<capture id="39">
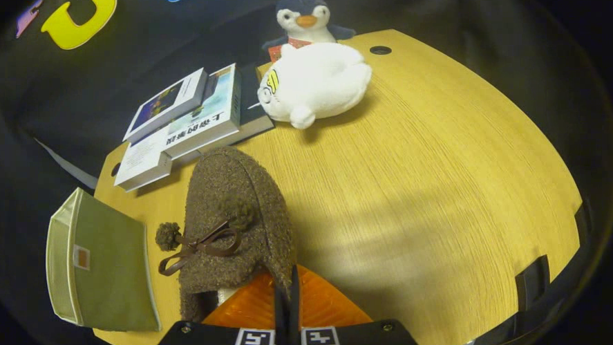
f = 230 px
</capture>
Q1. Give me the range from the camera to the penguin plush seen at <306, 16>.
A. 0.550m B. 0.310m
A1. B

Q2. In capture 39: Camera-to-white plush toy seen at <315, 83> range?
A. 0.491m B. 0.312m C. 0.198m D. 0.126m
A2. B

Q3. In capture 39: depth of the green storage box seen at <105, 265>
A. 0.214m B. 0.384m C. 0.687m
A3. A

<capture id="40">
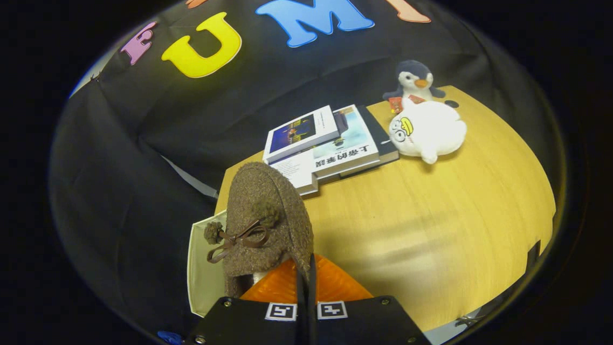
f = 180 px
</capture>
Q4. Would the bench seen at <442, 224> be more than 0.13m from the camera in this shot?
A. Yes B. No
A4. A

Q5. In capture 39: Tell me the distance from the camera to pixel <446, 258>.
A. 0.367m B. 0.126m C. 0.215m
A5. C

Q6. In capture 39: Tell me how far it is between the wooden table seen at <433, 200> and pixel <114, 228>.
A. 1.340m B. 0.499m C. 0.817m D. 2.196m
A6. B

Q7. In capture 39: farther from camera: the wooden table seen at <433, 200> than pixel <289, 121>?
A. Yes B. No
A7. B

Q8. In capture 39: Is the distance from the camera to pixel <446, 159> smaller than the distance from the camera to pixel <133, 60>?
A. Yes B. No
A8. A

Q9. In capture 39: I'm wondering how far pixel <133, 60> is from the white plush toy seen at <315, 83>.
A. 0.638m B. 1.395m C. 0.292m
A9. A

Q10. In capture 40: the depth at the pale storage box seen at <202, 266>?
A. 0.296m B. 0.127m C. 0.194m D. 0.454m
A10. A

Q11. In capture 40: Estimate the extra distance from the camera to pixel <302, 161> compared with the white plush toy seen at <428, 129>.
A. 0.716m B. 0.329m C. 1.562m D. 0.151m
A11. D

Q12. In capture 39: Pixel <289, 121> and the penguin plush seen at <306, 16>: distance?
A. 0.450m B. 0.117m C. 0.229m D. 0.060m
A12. C

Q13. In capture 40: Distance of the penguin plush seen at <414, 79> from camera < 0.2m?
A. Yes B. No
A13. B

